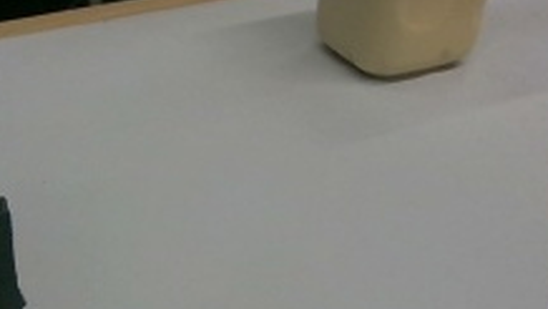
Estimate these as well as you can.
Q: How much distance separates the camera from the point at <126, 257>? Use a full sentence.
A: Judging by eye, the point at <126, 257> is 21.1 centimetres from the camera.
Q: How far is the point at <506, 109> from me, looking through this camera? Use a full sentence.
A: In this image, the depth of the point at <506, 109> is roughly 31.3 centimetres.
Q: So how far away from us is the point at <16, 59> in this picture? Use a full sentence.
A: Looking through the camera, the point at <16, 59> is about 36.0 centimetres away.
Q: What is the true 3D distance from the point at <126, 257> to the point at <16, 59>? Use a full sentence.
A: A straight line from the point at <126, 257> to the point at <16, 59> would be 21.6 centimetres long.
